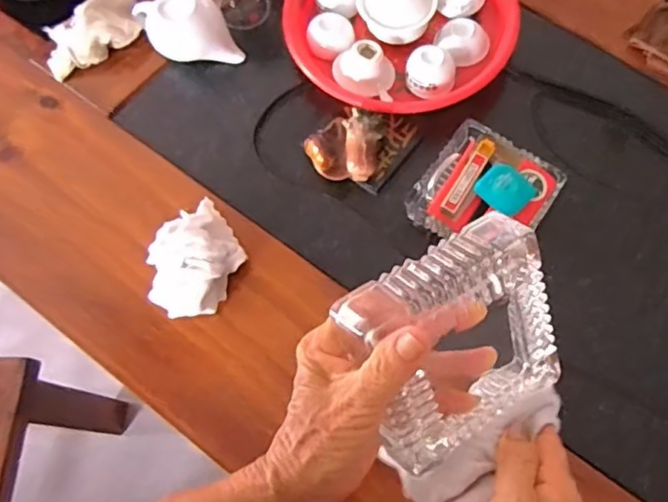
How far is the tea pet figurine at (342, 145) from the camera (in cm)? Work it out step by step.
Edge pixels: (302, 145), (380, 145)
Physical size ≈ 8.0 cm
Size in pixels = 380 - 302 = 78 px
Focal length ≈ 590 px
Depth = focal length × physical size / size in pixels = 590 × 8.0 / 78 = 60.5 cm
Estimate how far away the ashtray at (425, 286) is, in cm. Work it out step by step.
Edge pixels: (351, 334), (532, 231)
Physical size ≈ 11.8 cm
Size in pixels = √((532 - 351)² + (334 - 231)²) = 208 px
Depth = focal length × physical size / size in pixels = 590 × 11.8 / 208 = 33.5 cm
